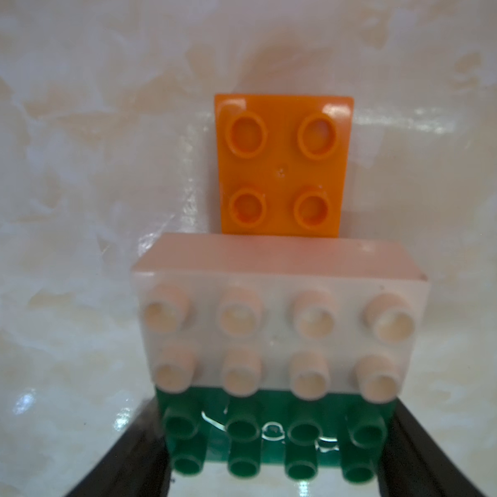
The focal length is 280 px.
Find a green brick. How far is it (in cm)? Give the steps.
Position in the image: (311, 440)
Opposite edges: (164, 429), (385, 439)
Span in pixels = sqrt((385 - 164)^2 + (439 - 429)^2) = 221 px
True span: about 5.3 cm
Distance = focal length * true span / span in pixels = 280 * 5.3 / 221 = 6.7 cm
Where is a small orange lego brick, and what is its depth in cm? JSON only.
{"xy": [266, 204], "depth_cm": 7.2}
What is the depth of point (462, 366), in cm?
11.8
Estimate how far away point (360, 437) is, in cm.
6.8
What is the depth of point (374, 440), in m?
0.068
